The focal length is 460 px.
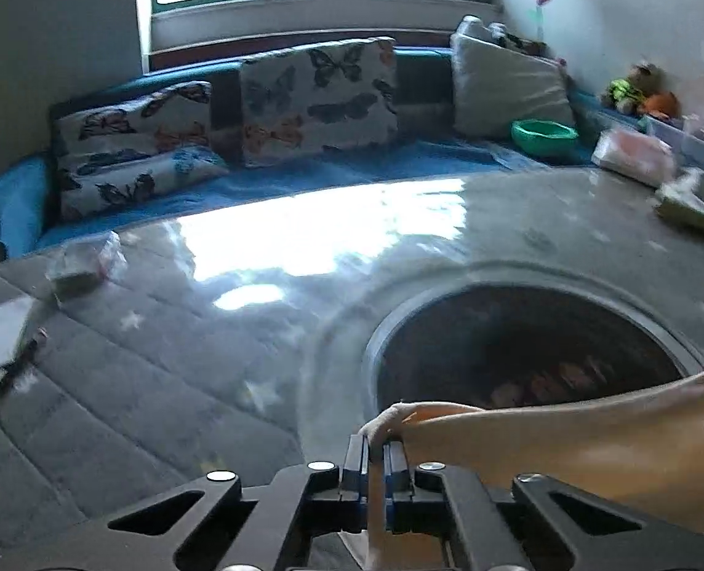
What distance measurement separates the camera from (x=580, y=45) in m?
1.968

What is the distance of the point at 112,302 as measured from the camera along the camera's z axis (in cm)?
35.7

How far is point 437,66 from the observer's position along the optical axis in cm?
183.4

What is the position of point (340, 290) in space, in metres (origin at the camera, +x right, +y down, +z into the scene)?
(-0.009, 0.004, 0.362)

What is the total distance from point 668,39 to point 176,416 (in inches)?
89.19

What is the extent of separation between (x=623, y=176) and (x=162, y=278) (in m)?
0.665

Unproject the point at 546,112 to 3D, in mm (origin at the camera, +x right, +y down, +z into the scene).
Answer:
(860, -804, 1838)

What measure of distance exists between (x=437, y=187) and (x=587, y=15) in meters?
2.162

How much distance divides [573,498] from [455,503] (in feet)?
0.080

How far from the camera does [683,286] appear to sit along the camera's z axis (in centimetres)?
36.9

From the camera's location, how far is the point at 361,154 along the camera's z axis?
5.354 ft

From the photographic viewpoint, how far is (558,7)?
2011 mm

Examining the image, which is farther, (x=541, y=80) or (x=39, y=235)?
(x=541, y=80)

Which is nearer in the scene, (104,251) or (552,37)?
(104,251)

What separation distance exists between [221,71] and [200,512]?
1.788m

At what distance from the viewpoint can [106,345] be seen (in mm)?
311

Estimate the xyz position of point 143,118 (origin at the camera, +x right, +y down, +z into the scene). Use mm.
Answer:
(-748, -613, 1449)

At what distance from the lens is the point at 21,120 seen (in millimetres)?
1423

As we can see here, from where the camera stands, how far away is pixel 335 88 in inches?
64.70

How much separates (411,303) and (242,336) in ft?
0.419

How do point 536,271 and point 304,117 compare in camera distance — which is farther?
point 304,117

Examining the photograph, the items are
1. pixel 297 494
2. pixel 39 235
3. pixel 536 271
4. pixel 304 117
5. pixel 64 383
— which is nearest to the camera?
pixel 297 494

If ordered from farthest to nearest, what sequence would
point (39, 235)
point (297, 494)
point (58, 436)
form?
1. point (39, 235)
2. point (58, 436)
3. point (297, 494)
